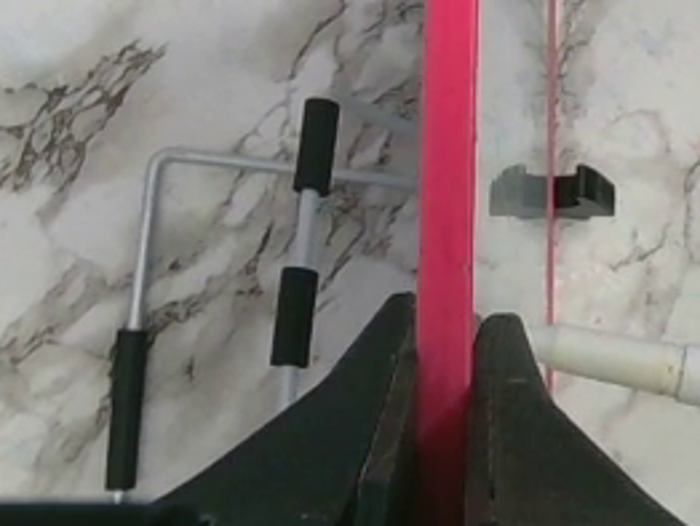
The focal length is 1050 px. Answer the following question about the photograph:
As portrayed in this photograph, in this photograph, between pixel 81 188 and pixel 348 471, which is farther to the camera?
pixel 81 188

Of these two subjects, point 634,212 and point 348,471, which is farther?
point 634,212

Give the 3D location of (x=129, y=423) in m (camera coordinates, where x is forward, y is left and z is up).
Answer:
(0.361, 0.072, -0.053)

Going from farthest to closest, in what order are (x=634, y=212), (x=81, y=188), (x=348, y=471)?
(x=634, y=212), (x=81, y=188), (x=348, y=471)

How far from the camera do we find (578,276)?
0.412m

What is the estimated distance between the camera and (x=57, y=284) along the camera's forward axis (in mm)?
365

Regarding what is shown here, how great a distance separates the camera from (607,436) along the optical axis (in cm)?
40.8

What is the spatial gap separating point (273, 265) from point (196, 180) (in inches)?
1.60

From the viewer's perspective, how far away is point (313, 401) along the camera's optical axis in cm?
10.8

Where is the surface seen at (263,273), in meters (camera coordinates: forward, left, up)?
(0.382, 0.030, -0.004)

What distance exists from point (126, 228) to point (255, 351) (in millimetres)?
61

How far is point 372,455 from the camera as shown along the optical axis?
94 mm

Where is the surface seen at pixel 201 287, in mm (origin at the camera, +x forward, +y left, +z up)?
(376, 51, -8)

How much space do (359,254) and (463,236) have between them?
0.898 ft

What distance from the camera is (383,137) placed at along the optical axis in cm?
39.5

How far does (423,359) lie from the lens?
0.384ft

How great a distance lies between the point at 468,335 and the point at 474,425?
1.7cm

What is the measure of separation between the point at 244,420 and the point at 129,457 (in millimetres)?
40

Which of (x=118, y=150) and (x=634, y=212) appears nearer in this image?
(x=118, y=150)

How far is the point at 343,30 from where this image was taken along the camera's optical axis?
399mm

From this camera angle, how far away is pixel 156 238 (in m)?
0.374

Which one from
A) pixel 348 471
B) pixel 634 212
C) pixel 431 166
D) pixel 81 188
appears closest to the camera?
pixel 348 471

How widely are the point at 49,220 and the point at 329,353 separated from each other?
0.348 ft
